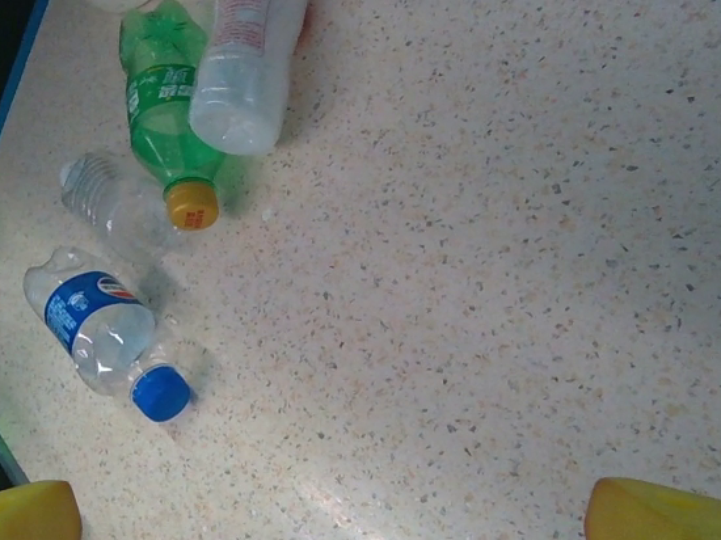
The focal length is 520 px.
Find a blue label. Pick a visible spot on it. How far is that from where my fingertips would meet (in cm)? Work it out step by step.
Where the fingertips would meet: at (330, 507), depth ≈ 9.3 cm
Blue label: at (87, 292), depth ≈ 32.9 cm
Ahead = object depth − fingertip depth = 32.9 − 9.3 = 23.6 cm
Right of the fingertips ≈ -15.3 cm
Down from the fingertips ≈ -5.0 cm
Straight-line distance = √(ahead² + right² + down²) = √(23.6² + (-15.3)² + (-5.0)²) = 28.6 cm
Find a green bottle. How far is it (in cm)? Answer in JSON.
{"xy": [161, 42], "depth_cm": 32.6}
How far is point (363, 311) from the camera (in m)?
0.26
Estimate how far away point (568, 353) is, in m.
0.20
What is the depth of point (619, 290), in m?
0.20
